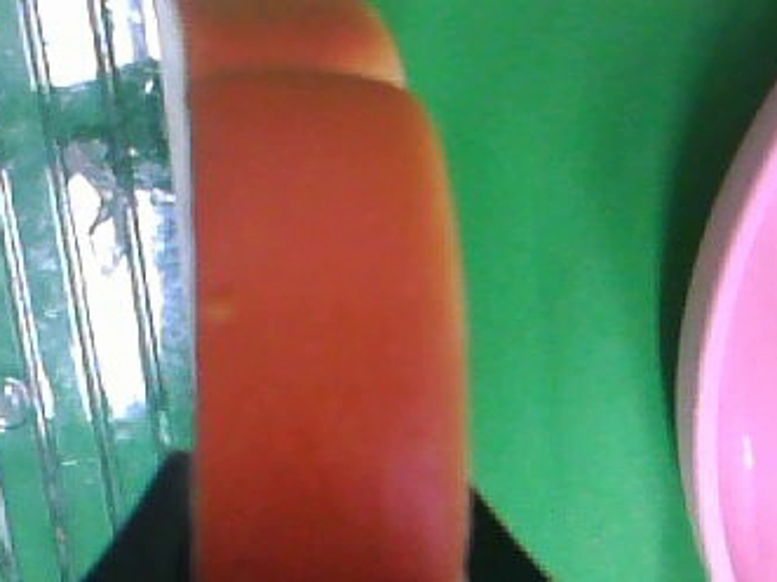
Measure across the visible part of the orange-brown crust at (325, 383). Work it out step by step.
Real size ≈ 1.8 cm
Edges: (197, 390), (466, 376)
Apparent size = √((466 - 197)² + (390 - 376)²) = 269 px
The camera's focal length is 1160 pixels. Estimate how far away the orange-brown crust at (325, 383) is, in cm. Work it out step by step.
Distance from the camera = focal length × real size / apparent size = 1160 × 1.8 / 269 = 7.8 cm
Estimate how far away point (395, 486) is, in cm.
7.4
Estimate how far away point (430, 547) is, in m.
0.075
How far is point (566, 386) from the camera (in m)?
0.225
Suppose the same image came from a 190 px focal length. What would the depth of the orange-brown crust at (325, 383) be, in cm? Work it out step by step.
Distance from the camera = focal length × real size / apparent size = 190 × 1.8 / 269 = 1.3 cm
